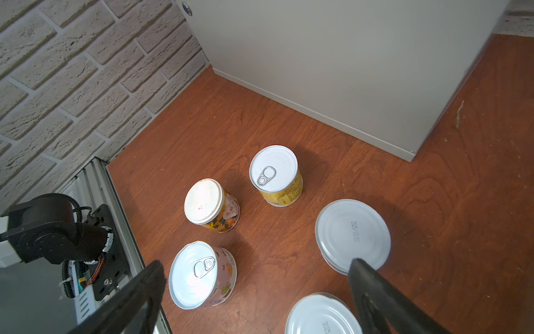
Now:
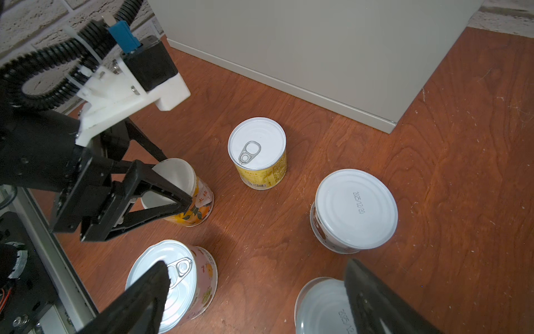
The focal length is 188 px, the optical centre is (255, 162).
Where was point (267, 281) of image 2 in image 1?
[276, 287]
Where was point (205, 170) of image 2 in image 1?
[234, 184]
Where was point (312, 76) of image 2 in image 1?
[331, 105]
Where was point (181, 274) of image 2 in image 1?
[207, 268]
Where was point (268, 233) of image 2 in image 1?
[281, 246]
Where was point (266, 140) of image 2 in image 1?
[281, 166]
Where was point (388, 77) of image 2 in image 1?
[399, 112]
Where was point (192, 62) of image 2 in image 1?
[231, 87]
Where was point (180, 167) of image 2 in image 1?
[212, 187]
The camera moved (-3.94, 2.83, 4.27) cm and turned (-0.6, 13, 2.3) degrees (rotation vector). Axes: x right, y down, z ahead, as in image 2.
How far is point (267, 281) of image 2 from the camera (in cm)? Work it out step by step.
In image 1: (276, 287)
Lens distortion: small, but non-square pixels can throw off triangulation
Estimated depth ≈ 22.3 cm
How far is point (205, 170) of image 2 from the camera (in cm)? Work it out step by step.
In image 1: (234, 184)
Lens distortion: small
Corrected for the turn = (234, 184) rotated by (0.6, -13, -2.3) degrees = (190, 185)
Shift in x = 190 − 205 = -15 px
Pixels from centre = 190 − 255 = -65 px
Depth = (focal length × move right − pixels from centre × move ahead) / shift = (188 × (-3.94) − (-65) × 4.27) / (-15) = (-740.72 − (-277.55)) / (-15) = -463.17 / (-15) = 30.9 cm
